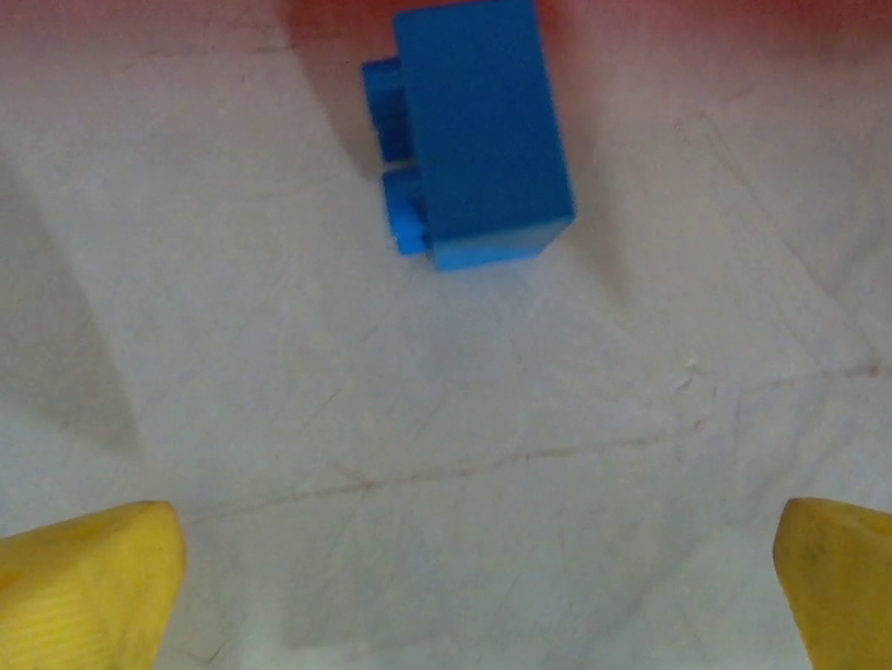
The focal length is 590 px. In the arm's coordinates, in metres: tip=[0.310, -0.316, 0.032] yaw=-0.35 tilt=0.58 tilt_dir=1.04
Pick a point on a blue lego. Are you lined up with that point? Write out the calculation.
Blue lego: pixel (474, 128)
Going straight down, the gripper lands at: (470, 518)
Error right in the image ~ -0.003 m
Error up in the image ~ 0.057 m
Image right, in the arm's axes = (cos(yaw), sin(yaw)) = (cos(-0.35), sin(-0.35)) = (0.939, -0.343)
Image up, in the arm's axes = (-sin(yaw), cos(yaw)) = (0.343, 0.939)
Move = error right * image right + error up * image up = -0.003 * (0.939, -0.343) + 0.057 * (0.343, 0.939) = (0.017, 0.055) m
Goal = tip + move = (0.310, -0.316) + (0.017, 0.055) = (0.327, -0.261) m
Length of the move = sqrt(0.017**2 + 0.055**2) = 0.058 m
Lined up (within 0.02 m)? 0.058 >= 0.02, so no
